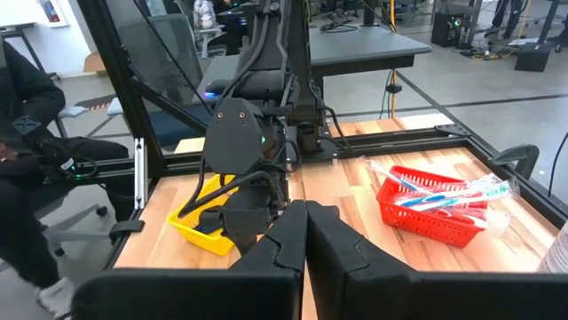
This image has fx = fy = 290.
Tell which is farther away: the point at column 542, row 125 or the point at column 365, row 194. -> the point at column 542, row 125
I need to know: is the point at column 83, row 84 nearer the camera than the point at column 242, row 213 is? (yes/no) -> no
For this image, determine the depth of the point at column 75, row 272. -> 1.45 m
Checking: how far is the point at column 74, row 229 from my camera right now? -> 1.60 m
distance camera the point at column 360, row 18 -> 1.35 m
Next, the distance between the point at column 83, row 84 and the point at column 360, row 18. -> 4.43 m
